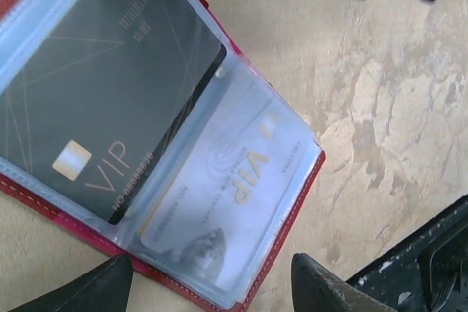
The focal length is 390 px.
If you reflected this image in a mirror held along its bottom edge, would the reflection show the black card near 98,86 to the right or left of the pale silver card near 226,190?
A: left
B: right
A
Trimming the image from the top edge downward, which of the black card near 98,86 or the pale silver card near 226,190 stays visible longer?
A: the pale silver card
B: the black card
A
